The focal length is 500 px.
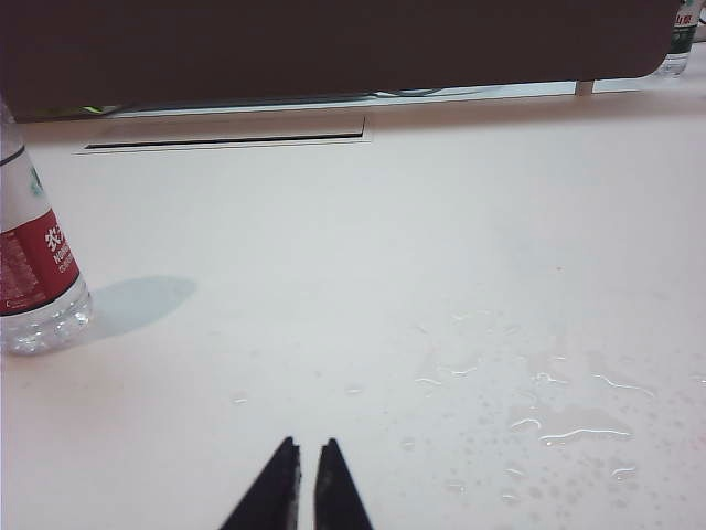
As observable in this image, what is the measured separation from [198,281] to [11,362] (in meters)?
0.130

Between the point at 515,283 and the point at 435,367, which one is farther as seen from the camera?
the point at 515,283

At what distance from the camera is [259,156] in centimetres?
60.7

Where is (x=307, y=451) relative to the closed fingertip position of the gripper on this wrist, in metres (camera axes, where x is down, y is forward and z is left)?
(0.059, 0.162, 0.018)

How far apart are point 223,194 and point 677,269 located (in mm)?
411

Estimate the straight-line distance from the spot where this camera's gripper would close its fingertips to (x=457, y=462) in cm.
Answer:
17.2

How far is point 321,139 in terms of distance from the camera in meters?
0.640

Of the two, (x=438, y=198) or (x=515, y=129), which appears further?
(x=515, y=129)

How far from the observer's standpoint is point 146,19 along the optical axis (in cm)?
68.5

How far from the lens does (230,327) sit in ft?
1.129

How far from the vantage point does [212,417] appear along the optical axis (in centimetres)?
27.9

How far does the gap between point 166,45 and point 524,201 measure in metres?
0.544

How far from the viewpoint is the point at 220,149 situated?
63.5cm

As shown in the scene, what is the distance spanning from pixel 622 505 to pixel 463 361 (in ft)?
0.351

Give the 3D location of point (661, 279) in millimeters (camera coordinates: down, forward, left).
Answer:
(12, 354, -212)

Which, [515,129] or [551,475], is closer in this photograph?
[551,475]

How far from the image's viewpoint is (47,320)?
32.5cm

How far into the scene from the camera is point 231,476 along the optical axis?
0.814 ft

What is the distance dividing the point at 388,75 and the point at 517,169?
275 millimetres

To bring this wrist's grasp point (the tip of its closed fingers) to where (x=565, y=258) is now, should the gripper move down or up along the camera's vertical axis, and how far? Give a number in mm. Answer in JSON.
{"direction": "up", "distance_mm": 41}

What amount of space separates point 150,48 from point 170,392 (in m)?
0.586

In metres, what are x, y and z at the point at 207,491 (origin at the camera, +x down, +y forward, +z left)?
(0.110, 0.242, 0.073)

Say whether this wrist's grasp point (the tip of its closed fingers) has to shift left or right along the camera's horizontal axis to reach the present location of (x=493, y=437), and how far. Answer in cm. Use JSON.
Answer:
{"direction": "right", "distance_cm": 7.7}

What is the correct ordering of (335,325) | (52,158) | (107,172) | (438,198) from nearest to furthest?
(335,325) < (438,198) < (107,172) < (52,158)

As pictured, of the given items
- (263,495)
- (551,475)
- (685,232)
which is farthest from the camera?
(685,232)

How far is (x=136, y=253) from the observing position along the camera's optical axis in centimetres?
43.4

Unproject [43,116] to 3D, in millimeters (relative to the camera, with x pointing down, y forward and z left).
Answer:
(-232, 795, 498)
